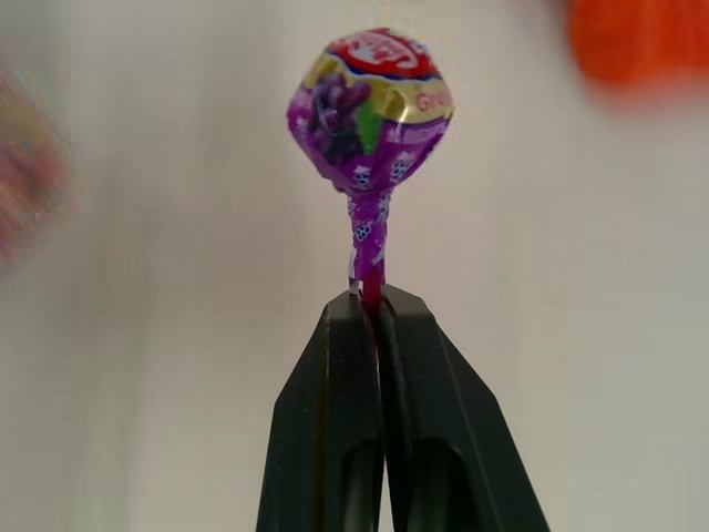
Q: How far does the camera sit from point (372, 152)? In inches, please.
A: It's about 3 inches away.
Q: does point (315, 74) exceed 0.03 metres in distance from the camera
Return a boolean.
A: True
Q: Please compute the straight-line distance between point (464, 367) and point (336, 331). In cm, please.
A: Around 2 centimetres.
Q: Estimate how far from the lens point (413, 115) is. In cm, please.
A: Maybe 7 centimetres.
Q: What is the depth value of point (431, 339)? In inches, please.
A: Close to 3 inches.
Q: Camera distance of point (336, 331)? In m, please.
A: 0.07 metres from the camera.
